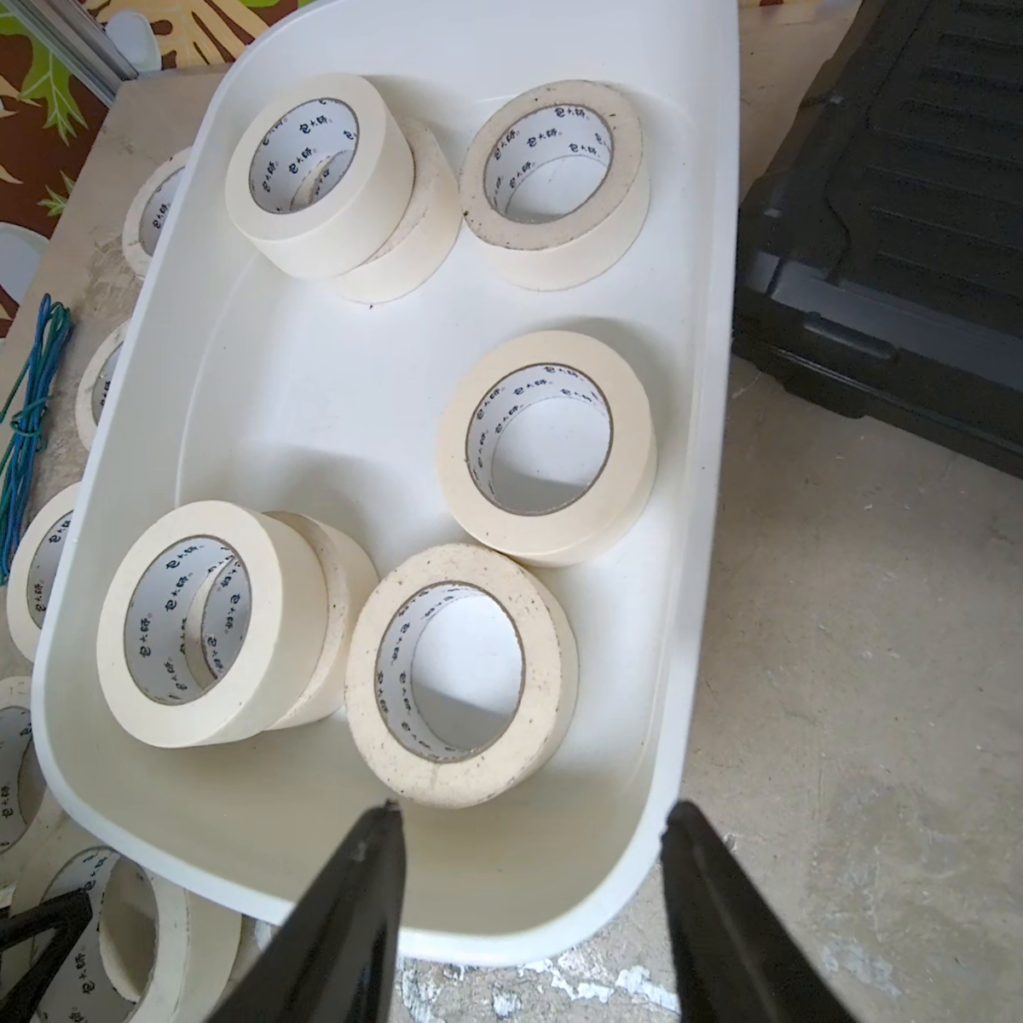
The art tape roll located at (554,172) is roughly 0.11 meters across.
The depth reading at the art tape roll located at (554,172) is 0.39 meters.
